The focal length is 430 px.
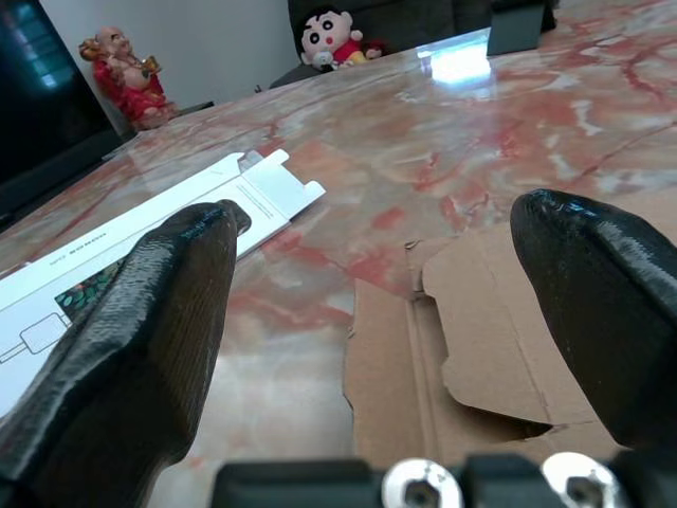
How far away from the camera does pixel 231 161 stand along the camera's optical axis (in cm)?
36.8

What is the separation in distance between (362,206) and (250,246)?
84mm

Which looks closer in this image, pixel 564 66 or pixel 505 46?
pixel 564 66

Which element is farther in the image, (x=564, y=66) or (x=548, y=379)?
(x=564, y=66)

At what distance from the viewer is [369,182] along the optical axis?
0.34 m

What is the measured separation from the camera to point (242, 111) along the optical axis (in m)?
0.74

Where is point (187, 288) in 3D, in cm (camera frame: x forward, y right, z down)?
(6.8, -2.3, 0.6)

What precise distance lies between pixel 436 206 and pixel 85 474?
0.818ft

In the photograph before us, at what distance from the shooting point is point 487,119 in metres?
0.38

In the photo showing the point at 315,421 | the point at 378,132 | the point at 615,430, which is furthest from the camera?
the point at 378,132

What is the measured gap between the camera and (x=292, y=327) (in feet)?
0.72

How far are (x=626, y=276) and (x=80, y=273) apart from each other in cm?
28.9

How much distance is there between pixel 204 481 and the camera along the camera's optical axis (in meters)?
0.16

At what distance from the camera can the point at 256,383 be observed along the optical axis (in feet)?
0.63

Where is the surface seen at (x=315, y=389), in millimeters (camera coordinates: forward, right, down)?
(180, -9, 60)

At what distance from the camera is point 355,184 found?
0.34 m

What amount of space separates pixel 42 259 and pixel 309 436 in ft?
0.76

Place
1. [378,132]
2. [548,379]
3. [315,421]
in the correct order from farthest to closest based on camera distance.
[378,132] > [315,421] > [548,379]

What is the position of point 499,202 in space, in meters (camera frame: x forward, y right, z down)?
(0.259, 0.098, -0.027)

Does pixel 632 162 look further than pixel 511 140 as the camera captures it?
No

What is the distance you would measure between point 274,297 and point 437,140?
215 millimetres

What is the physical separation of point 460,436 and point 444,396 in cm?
1.7

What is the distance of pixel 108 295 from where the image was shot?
0.06 meters
